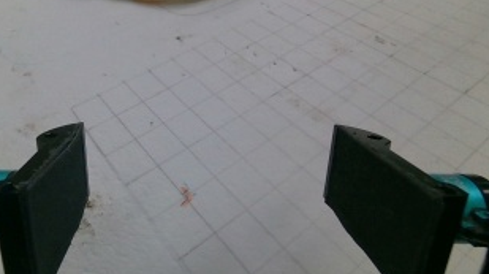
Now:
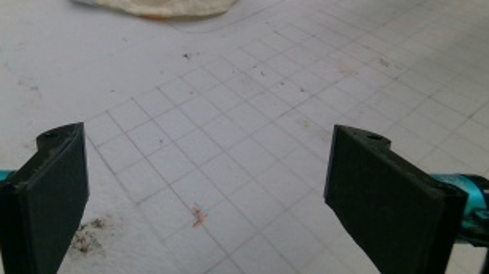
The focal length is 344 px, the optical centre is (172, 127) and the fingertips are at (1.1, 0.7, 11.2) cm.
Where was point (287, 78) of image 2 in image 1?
[280, 58]
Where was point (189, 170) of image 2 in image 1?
[178, 150]
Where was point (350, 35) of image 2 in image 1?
[346, 13]
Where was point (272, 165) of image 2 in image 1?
[262, 144]
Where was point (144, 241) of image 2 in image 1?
[132, 220]
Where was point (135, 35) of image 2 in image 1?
[128, 19]
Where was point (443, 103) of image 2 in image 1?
[439, 79]
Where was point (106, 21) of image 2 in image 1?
[99, 5]
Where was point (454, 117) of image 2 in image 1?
[450, 93]
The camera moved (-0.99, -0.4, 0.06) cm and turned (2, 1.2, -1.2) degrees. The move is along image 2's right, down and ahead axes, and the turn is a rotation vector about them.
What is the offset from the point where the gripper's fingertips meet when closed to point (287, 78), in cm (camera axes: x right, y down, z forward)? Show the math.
In image 1: (280, 58)
Lens distortion: small
Corrected for the turn = (280, 58) rotated by (-2, -1.2, 1.2) degrees = (273, 73)
Shift in x = 273 - 287 = -14 px
Pixels from centre = 273 - 172 = 101 px
Depth = (focal length * move right - pixels from centre * move ahead) / shift = (344 * (-0.99) - 101 * 0.06) / (-14) = (-340.56 - 6.06) / (-14) = -346.62 / (-14) = 24.8 cm
Right of the camera = (x - centre x) * depth / focal length = (287 - 172) * 24.8 / 344 = 8.3 cm
Down from the camera = (y - centre y) * depth / focal length = (78 - 127) * 24.8 / 344 = -3.5 cm
Offset = (right, down, depth) - fingertips = (8.3, -3.5, 24.8) - (1.1, 0.7, 11.2) = (7.2, -4.2, 13.6) cm
Between the fingers? no
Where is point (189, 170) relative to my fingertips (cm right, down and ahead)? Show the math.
In image 1: (178, 150)
Lens distortion: small
Corrected for the turn = (178, 150) rotated by (-2, -1.2, 1.2) degrees = (170, 162)
Shift in x = 170 - 189 = -19 px
Pixels from centre = 170 - 172 = -2 px
Depth = (focal length * move right - pixels from centre * move ahead) / shift = (344 * (-0.99) - (-2) * 0.06) / (-19) = (-340.56 - (-0.12)) / (-19) = -340.44 / (-19) = 17.9 cm
Right of the camera = (x - centre x) * depth / focal length = (189 - 172) * 17.9 / 344 = 0.9 cm
Down from the camera = (y - centre y) * depth / focal length = (170 - 127) * 17.9 / 344 = 2.2 cm
Offset = (right, down, depth) - fingertips = (0.9, 2.2, 17.9) - (1.1, 0.7, 11.2) = (-0.2, 1.5, 6.7) cm
Between the fingers? no
